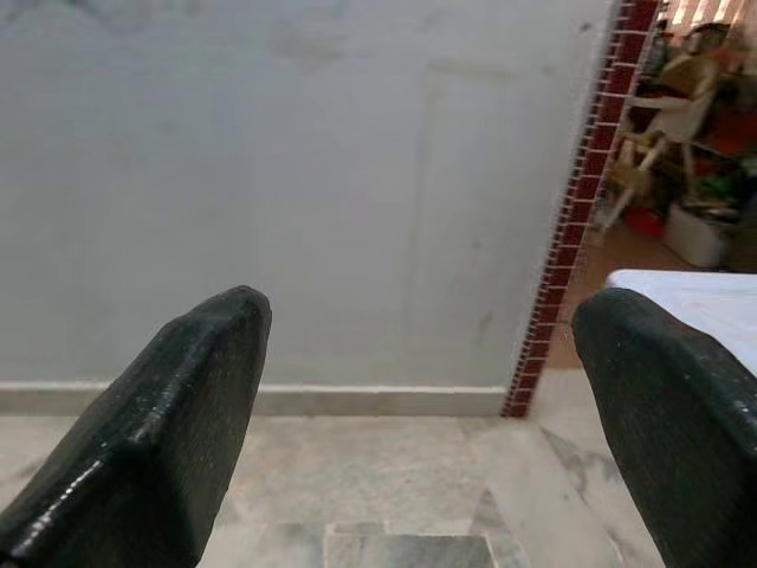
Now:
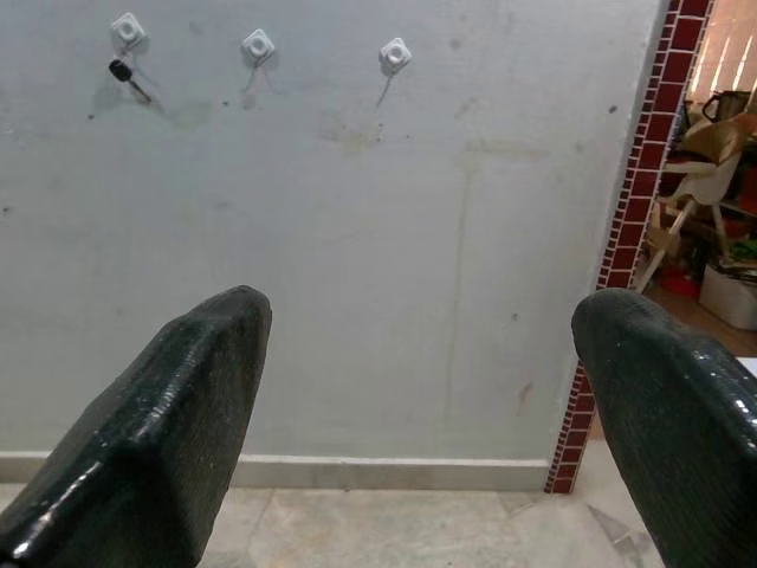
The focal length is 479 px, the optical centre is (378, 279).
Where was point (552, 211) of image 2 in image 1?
[518, 137]
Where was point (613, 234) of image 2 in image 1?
[578, 163]
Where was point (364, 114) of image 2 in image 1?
[321, 24]
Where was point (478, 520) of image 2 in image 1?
[436, 442]
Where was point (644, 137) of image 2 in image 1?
[614, 59]
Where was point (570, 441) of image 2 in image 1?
[527, 369]
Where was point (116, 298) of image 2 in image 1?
[61, 224]
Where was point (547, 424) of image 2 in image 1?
[505, 352]
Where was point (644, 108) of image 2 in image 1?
[616, 26]
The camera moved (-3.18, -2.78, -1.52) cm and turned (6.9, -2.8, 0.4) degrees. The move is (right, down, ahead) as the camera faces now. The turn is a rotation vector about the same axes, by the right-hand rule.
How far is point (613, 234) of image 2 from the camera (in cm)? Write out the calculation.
Match in image 1: (578, 163)
Lens distortion: small
Without the rotation = (578, 163) rotated by (-6.9, 2.8, -0.4) degrees = (601, 219)
Parallax in y = 219 − 234 = -15 px
Pixels from centre = 219 − 279 = -60 px
Depth = (focal length × move down − pixels from centre × move ahead) ÷ parallax = (479 × (-2.78) − (-60) × (-1.52)) ÷ (-15) = (-1331.62 − 91.2) ÷ (-15) = -1422.82 ÷ (-15) = 94.9 cm
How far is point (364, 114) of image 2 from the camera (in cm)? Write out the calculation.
Match in image 1: (321, 24)
Lens distortion: small
Without the rotation = (321, 24) rotated by (-6.9, 2.8, -0.4) degrees = (346, 95)
Parallax in y = 95 − 114 = -19 px
Pixels from centre = 95 − 279 = -184 px
Depth = (focal length × move down − pixels from centre × move ahead) ÷ parallax = (479 × (-2.78) − (-184) × (-1.52)) ÷ (-19) = (-1331.62 − 279.68) ÷ (-19) = -1611.3 ÷ (-19) = 84.8 cm
